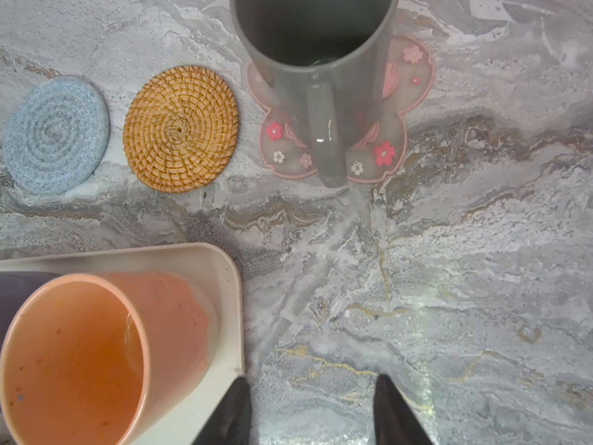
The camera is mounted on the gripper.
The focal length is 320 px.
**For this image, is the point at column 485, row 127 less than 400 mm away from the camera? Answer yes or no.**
yes

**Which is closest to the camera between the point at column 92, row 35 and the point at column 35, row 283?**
In the depth comparison of the point at column 92, row 35 and the point at column 35, row 283, the closer one is the point at column 35, row 283.

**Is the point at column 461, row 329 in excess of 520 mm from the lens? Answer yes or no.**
no

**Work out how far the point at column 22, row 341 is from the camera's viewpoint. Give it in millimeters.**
The camera is separated from the point at column 22, row 341 by 182 mm.

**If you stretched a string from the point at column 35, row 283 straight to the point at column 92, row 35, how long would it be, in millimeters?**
The distance of the point at column 35, row 283 from the point at column 92, row 35 is about 226 mm.

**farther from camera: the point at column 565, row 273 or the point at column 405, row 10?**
Of the point at column 565, row 273 and the point at column 405, row 10, the more remote from the camera is the point at column 405, row 10.

